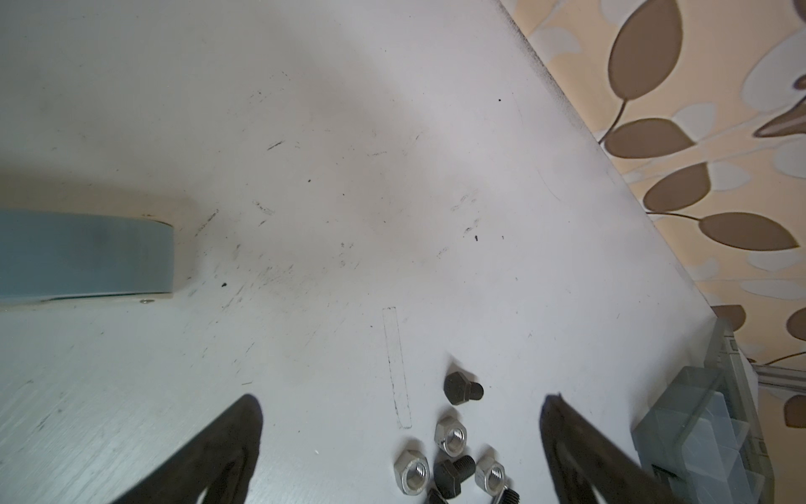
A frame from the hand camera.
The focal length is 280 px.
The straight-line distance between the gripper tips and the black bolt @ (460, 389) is 6 in.
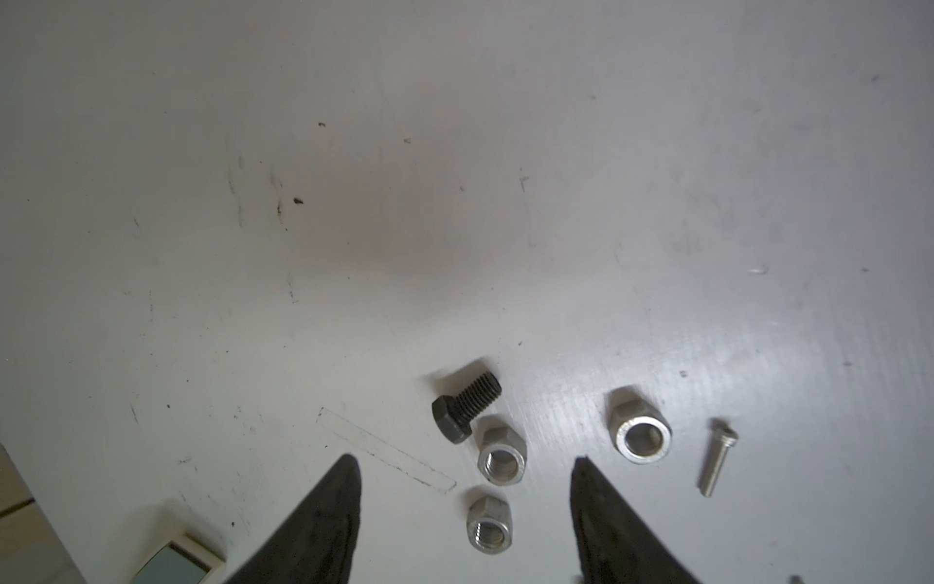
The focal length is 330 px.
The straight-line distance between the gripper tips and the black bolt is 3 in.
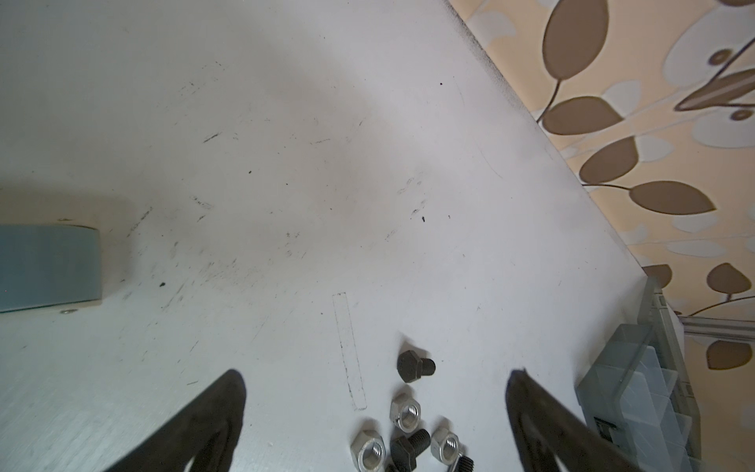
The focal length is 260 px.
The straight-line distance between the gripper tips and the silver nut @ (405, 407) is 6 in.
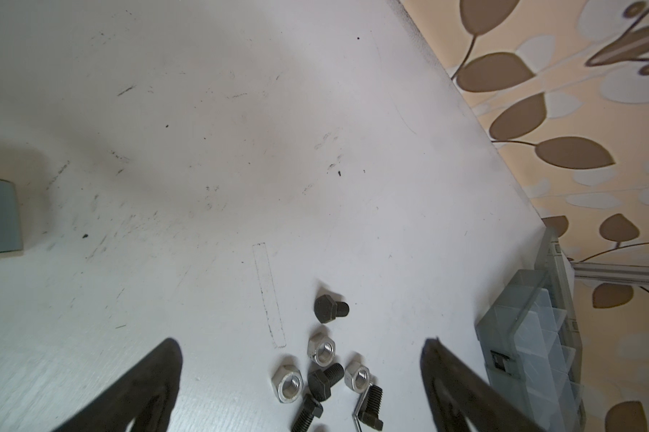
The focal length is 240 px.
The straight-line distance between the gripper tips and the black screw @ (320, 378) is 6 in.
